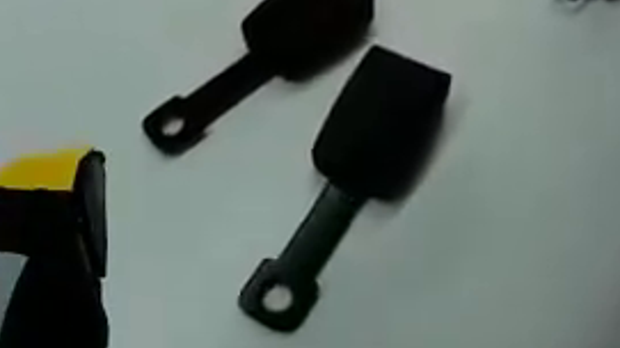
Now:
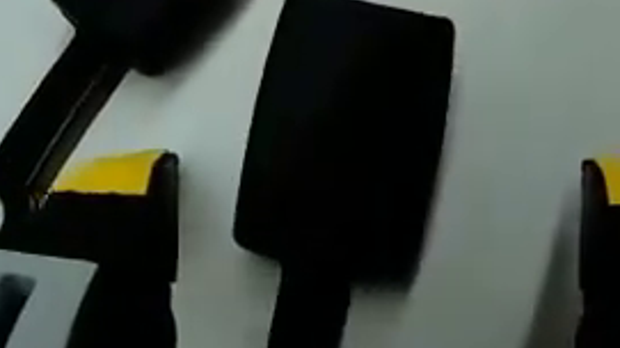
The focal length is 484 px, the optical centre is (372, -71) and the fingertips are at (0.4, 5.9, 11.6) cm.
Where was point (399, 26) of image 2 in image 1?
[423, 71]
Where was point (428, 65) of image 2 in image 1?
[432, 91]
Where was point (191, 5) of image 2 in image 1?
[320, 48]
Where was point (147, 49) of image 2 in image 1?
[290, 66]
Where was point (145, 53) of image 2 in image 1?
[288, 68]
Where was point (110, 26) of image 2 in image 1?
[273, 50]
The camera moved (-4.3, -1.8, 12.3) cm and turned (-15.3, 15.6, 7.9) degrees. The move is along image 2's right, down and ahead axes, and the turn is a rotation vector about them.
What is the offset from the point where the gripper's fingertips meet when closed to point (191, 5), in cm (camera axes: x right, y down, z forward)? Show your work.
In image 1: (320, 48)
Lens distortion: small
Without the rotation = (320, 48) rotated by (15.3, -15.6, -7.9) degrees = (192, -65)
Parallax in y = -65 - 5 = -70 px
Pixels from centre = -65 - (-71) = 6 px
Depth = (focal length * move down - pixels from centre * move ahead) / parallax = (484 * (-1.8) - 6 * 12.3) / (-70) = (-871.2 - 73.8) / (-70) = -945 / (-70) = 13.5 cm
Right of the camera ≈ -5.4 cm
Down from the camera ≈ 2.3 cm
From the fingertips = (right, down, depth) - fingertips = (-5.4, 2.3, 13.5) - (0.4, 5.9, 11.6) = (-5.8, -3.6, 1.9) cm
Between the fingers? no
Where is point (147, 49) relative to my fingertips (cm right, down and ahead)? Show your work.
In image 1: (290, 66)
Lens distortion: large, but it has little effect on this depth
Without the rotation = (290, 66) rotated by (15.3, -15.6, -7.9) degrees = (163, -42)
Parallax in y = -42 - 49 = -91 px
Pixels from centre = -42 - (-71) = 29 px
Depth = (focal length * move down - pixels from centre * move ahead) / parallax = (484 * (-1.8) - 29 * 12.3) / (-91) = (-871.2 - 356.7) / (-91) = -1227.9 / (-91) = 13.5 cm
Right of the camera ≈ -6.9 cm
Down from the camera ≈ 3.7 cm
From the fingertips = (right, down, depth) - fingertips = (-6.9, 3.7, 13.5) - (0.4, 5.9, 11.6) = (-7.3, -2.2, 1.9) cm
Between the fingers? no
